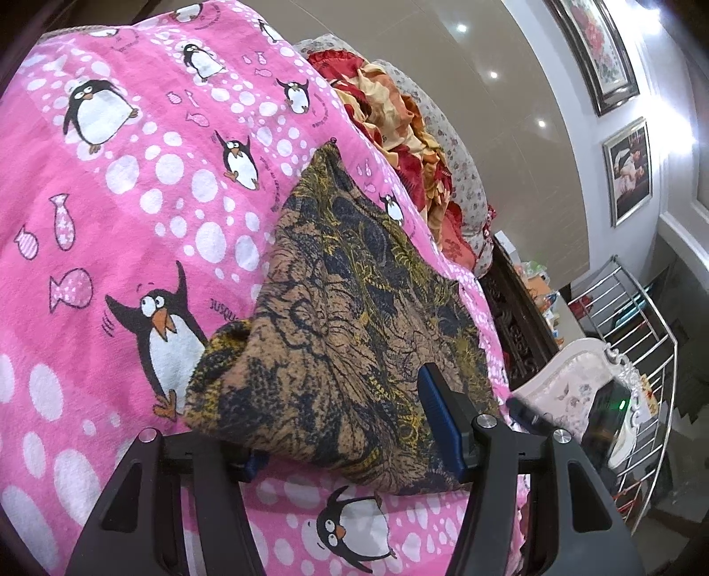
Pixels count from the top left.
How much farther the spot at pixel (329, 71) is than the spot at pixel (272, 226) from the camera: 14 in.
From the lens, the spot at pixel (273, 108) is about 8 in away.
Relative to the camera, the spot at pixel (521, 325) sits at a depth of 47 in.
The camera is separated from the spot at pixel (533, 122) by 40 in.
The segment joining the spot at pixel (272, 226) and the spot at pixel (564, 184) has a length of 75 in.
